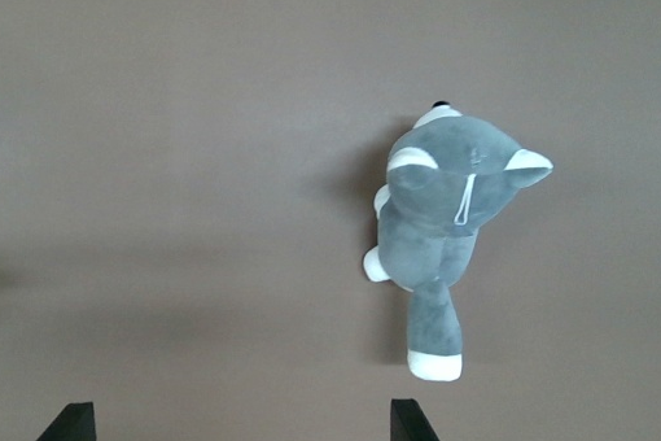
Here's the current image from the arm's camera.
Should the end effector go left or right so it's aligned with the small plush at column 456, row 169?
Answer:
right
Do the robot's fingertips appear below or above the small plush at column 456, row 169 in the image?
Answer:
below
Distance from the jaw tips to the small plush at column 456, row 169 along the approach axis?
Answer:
~271 millimetres
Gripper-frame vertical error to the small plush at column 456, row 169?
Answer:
77 millimetres up
